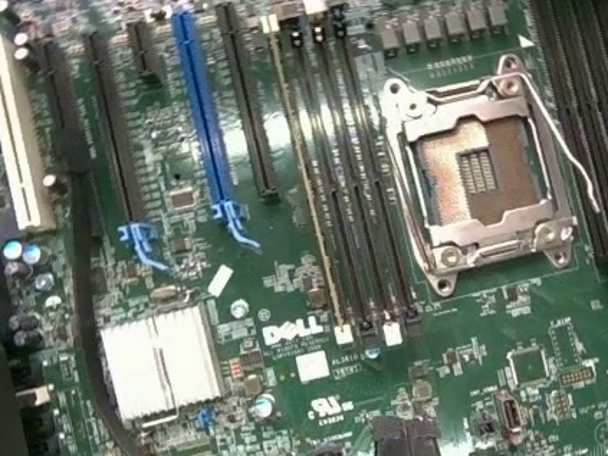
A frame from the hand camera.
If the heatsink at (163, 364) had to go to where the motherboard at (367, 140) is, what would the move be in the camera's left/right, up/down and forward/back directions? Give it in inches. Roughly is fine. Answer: right: 3 / up: 4 / forward: 1
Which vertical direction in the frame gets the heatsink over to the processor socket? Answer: up
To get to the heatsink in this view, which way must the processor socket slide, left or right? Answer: left
